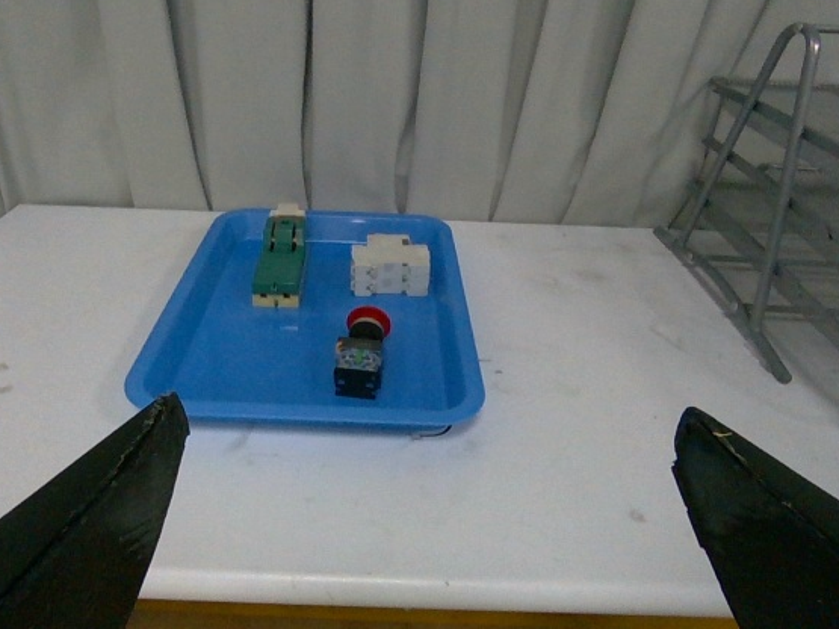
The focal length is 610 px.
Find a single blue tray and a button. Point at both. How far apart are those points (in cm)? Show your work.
Single blue tray: at (213, 357), depth ≈ 50.8 cm
Button: at (362, 354), depth ≈ 46.9 cm
Difference in the image plane ≈ 12.5 cm
Depth difference = 50.8 − 46.9 = 3.9 cm
Distance = √(difference in the image plane² + depth difference²) = √(12.5² + 3.9²) = 13.1 cm
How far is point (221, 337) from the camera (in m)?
0.533
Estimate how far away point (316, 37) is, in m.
0.609
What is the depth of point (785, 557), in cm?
7.7
